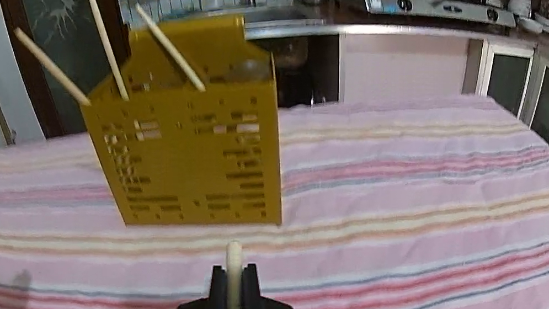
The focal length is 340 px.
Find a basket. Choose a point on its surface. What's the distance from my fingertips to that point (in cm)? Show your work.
Where the fingertips would meet: pixel (234, 279), depth ≈ 12.9 cm
Basket: pixel (182, 155), depth ≈ 26.4 cm
Forward = object depth - fingertip depth = 26.4 - 12.9 = 13.5 cm
Right of the fingertips ≈ -3.9 cm
Down from the fingertips ≈ -6.0 cm
Distance = √(forward² + right² + down²) = √(13.5² + (-3.9)² + (-6.0)²) = 15.3 cm
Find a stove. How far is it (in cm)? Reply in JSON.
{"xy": [379, 1], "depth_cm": 90.1}
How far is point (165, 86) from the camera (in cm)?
30.8
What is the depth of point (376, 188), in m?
0.31
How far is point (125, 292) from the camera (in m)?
0.25
